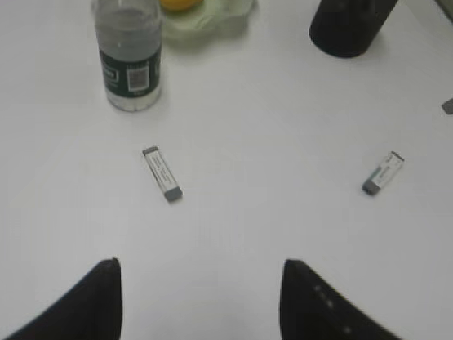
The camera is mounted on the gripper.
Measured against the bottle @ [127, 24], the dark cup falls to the right in the image.
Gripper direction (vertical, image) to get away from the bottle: down.
